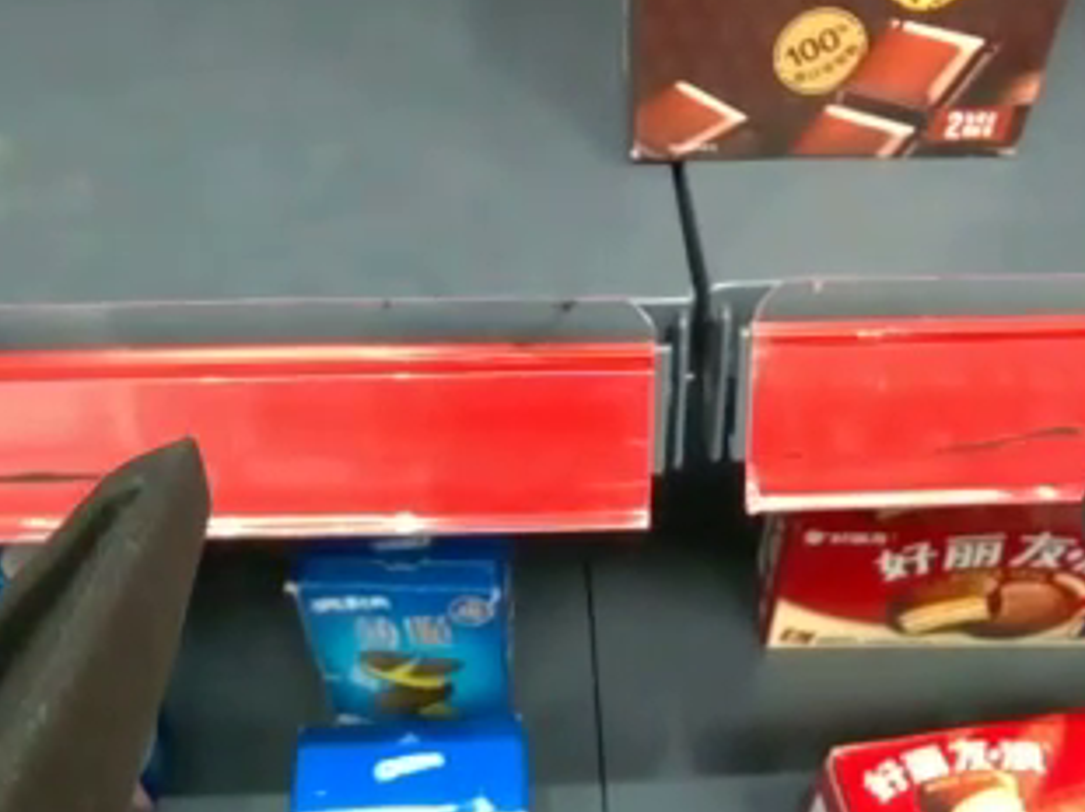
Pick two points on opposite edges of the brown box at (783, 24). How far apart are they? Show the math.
Real span ≈ 9.0 cm
Endpoints: (631, 24), (1055, 24)
Span in the image = 1055 − 631 = 424 px
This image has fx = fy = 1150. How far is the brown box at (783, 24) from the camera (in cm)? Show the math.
Distance from the camera = focal length × real span ÷ span in the image = 1150 × 9.0 ÷ 424 = 24.4 cm
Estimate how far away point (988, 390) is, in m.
0.238
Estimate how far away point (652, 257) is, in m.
0.243
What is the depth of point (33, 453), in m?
0.235
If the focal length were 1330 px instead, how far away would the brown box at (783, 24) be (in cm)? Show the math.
Distance from the camera = focal length × real span ÷ span in the image = 1330 × 9.0 ÷ 424 = 28.2 cm
